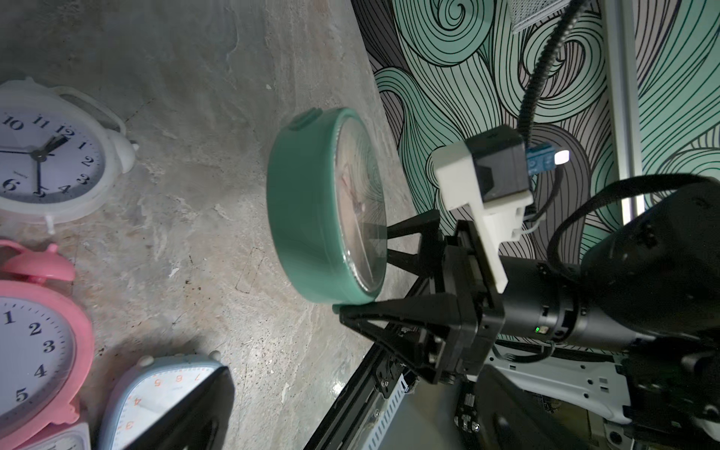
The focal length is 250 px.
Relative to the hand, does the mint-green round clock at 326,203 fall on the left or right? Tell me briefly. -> To reach the mint-green round clock at 326,203, the hand has to go left.
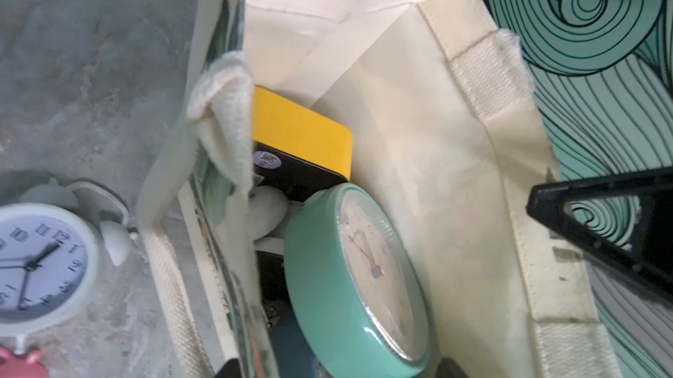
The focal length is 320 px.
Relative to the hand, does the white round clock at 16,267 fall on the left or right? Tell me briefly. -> To reach the white round clock at 16,267, the hand has to go left.
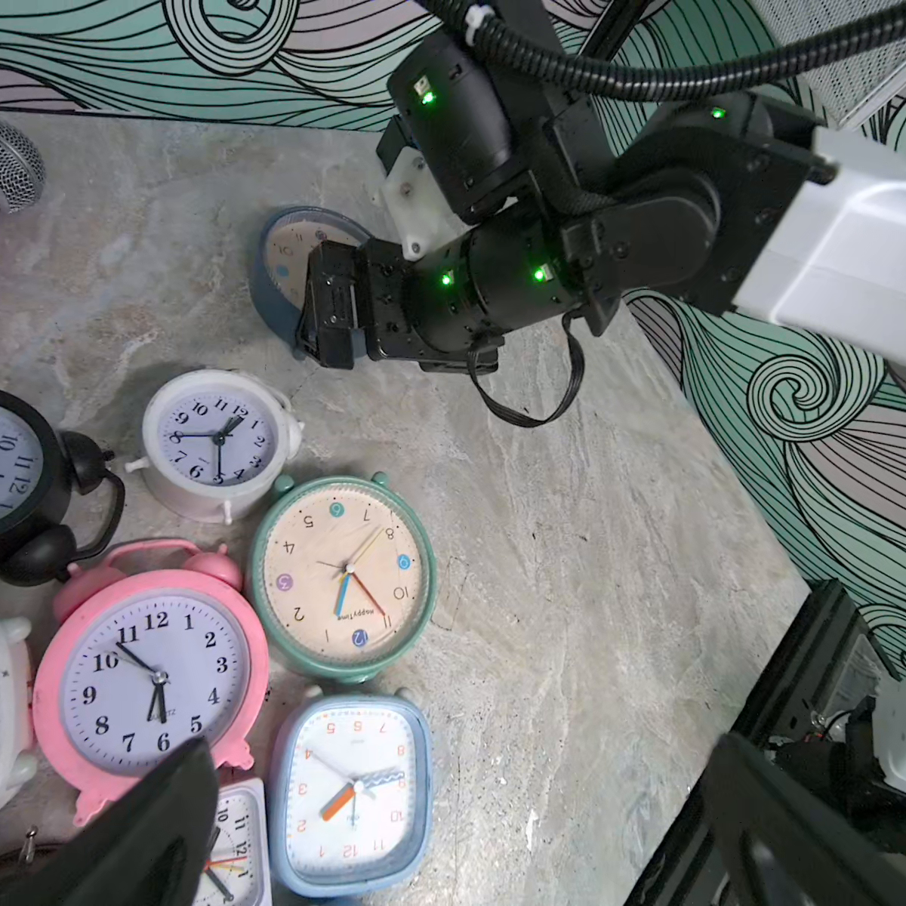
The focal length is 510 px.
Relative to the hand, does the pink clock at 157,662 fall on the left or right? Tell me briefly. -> To reach the pink clock at 157,662, the hand has to go left.
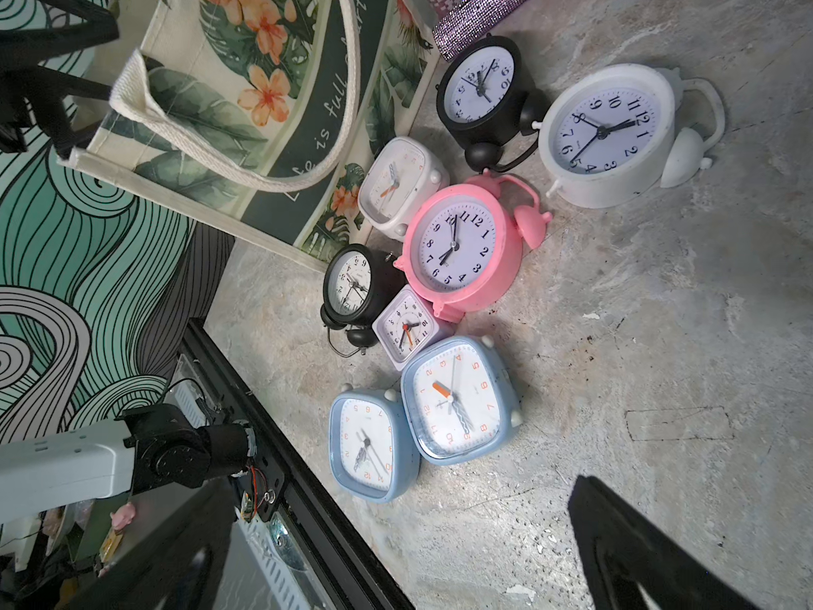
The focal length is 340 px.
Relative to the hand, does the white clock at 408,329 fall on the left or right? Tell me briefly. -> To reach the white clock at 408,329, the hand has to go right.
